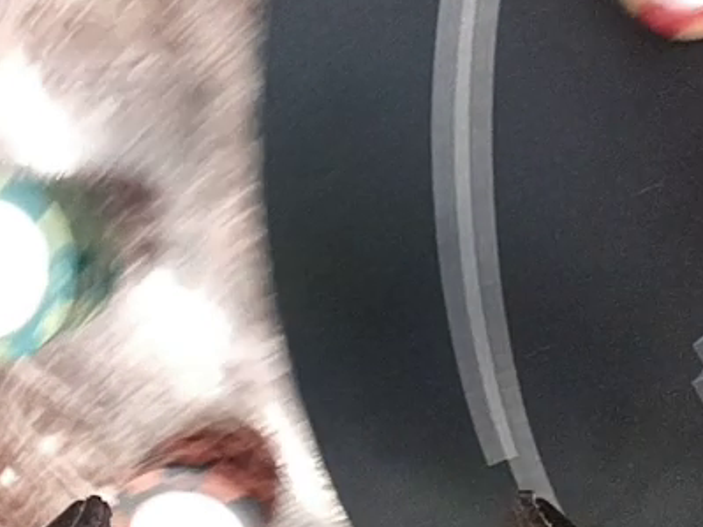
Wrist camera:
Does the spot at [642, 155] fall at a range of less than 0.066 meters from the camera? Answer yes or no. No.
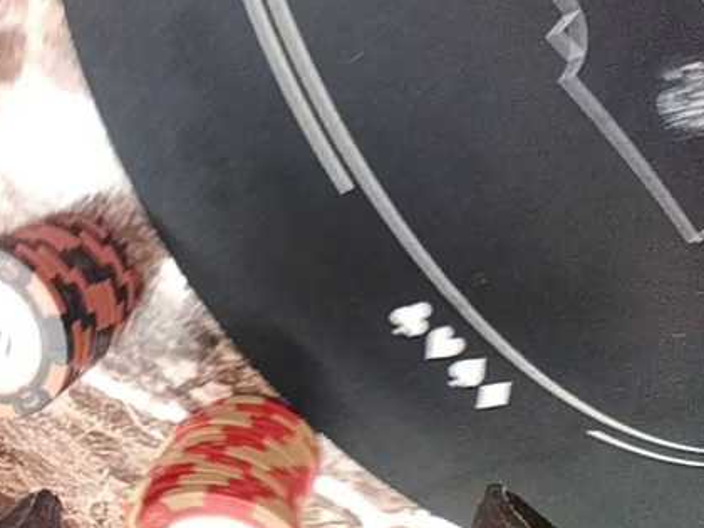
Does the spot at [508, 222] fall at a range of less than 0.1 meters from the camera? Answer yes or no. No.
